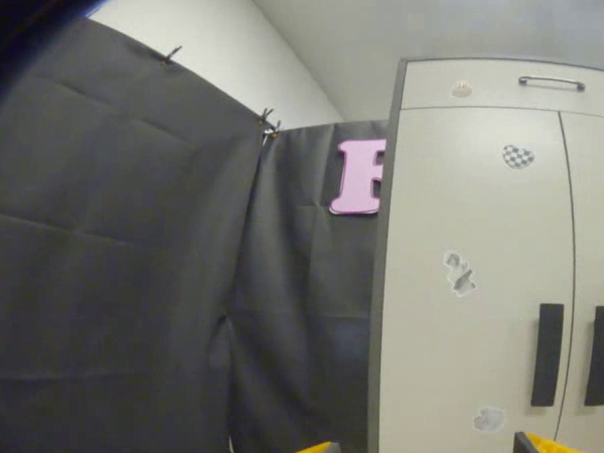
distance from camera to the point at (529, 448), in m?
0.076 metres or so.
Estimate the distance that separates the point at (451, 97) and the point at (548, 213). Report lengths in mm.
That's roughly 275 millimetres.
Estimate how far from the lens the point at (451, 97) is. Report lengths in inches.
Approximately 18.2 inches.
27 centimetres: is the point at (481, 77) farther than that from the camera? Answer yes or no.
yes
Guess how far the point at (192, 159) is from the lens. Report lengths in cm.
Its depth is about 101.7 centimetres.
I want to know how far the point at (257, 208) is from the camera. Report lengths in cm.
113.2 centimetres, roughly.
